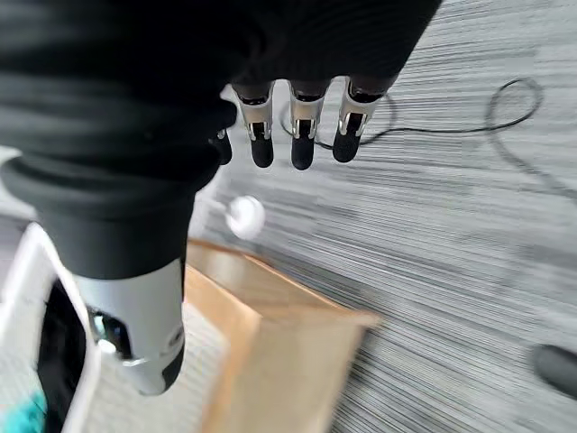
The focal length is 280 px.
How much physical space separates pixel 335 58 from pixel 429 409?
0.609 metres

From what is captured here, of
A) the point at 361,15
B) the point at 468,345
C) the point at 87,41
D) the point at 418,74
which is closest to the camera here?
the point at 87,41

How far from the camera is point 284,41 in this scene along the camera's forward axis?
2.46 inches

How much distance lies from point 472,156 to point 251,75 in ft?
1.945

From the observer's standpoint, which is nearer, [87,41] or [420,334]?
[87,41]

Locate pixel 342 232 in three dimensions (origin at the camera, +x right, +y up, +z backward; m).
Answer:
(0.160, -0.006, -0.670)

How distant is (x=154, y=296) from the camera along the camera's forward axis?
0.067m

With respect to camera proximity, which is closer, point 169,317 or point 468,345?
point 169,317

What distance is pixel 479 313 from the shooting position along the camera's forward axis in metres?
0.481

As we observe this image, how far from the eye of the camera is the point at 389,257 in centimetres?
58.9

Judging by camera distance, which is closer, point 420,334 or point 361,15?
point 361,15

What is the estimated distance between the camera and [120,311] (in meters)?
0.065

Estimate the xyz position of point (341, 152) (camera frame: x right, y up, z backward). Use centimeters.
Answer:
(4.3, 5.0, -18.3)

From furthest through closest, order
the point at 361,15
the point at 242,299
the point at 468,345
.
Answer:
the point at 468,345 > the point at 242,299 > the point at 361,15

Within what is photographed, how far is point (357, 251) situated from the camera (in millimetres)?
636

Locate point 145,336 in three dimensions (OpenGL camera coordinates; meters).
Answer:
(-0.032, -0.027, -0.071)

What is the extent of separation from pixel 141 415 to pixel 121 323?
0.637ft

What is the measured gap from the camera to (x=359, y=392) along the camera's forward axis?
1.865 ft

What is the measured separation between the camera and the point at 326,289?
66.4 centimetres

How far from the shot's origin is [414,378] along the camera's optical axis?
20.38 inches

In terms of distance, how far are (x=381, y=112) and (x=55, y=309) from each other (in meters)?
0.711

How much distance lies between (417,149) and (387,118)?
11.2cm

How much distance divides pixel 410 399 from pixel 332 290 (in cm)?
24.4
